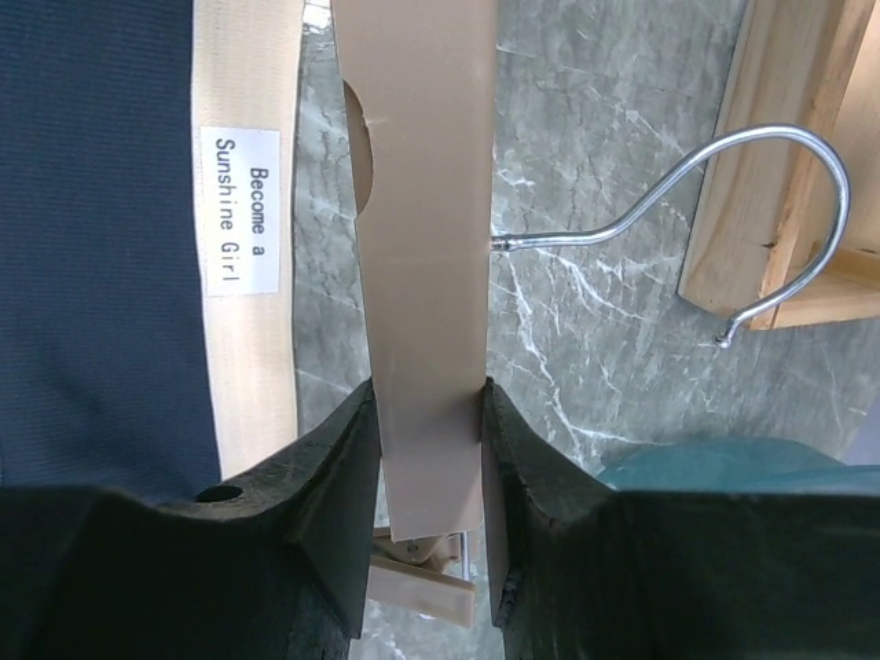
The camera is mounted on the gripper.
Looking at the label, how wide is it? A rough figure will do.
28 millimetres.

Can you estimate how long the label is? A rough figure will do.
64 millimetres.

